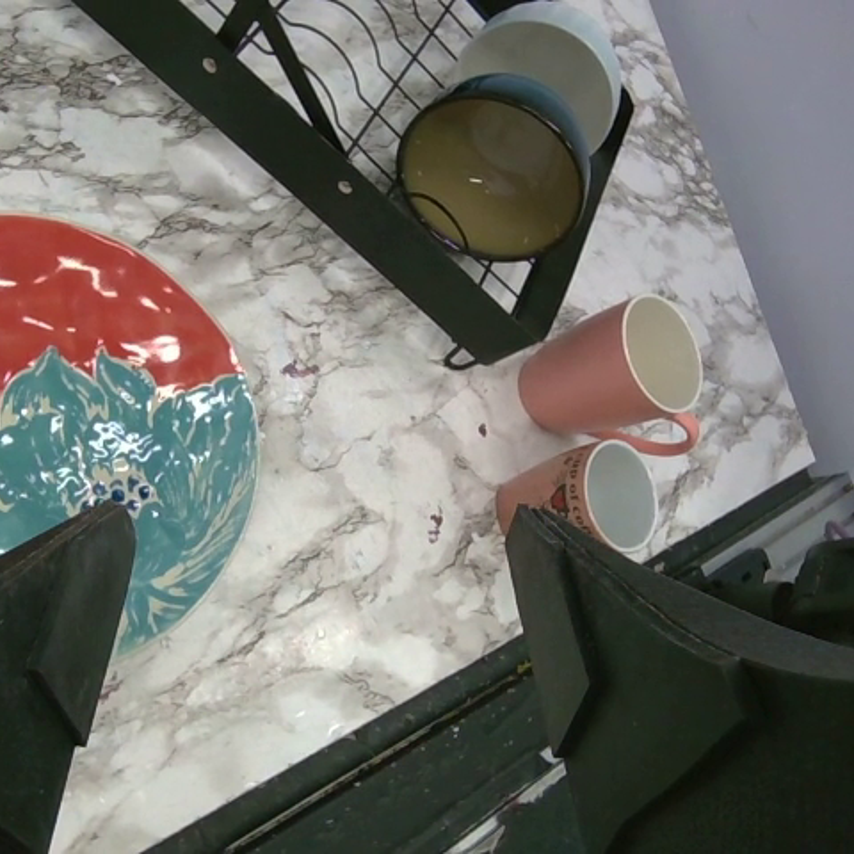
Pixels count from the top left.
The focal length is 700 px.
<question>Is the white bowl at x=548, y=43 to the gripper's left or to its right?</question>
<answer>right</answer>
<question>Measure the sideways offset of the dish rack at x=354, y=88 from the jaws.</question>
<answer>right: 1.0cm</answer>
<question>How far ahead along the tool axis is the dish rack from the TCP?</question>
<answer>41.9cm</answer>
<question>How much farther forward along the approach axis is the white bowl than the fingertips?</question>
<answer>40.4cm</answer>
